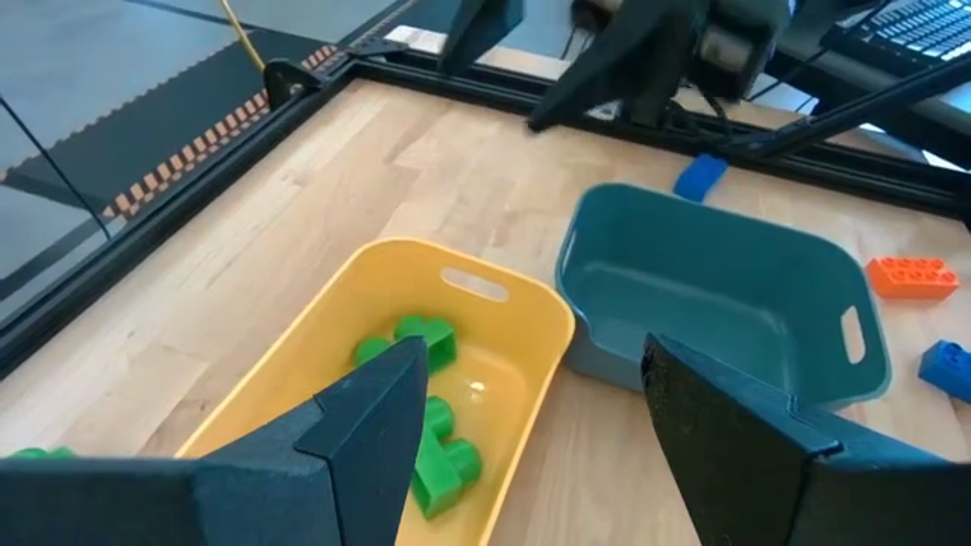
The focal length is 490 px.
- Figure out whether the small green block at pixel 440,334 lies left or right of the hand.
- Left for the small green block at pixel 440,334.
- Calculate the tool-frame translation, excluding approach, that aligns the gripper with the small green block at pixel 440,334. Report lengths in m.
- It's 0.044 metres left and 0.095 metres down.
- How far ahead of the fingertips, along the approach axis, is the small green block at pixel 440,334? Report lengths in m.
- It's 0.204 metres.
